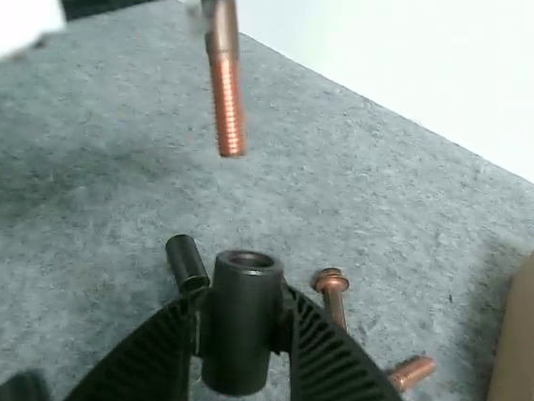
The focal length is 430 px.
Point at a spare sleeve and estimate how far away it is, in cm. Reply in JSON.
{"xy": [186, 262], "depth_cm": 24.2}
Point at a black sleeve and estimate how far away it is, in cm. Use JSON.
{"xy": [238, 334], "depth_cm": 11.4}
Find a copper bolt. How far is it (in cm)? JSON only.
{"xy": [227, 92], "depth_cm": 13.7}
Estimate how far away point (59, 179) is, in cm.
28.9
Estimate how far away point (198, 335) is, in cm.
11.3
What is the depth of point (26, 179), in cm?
28.3
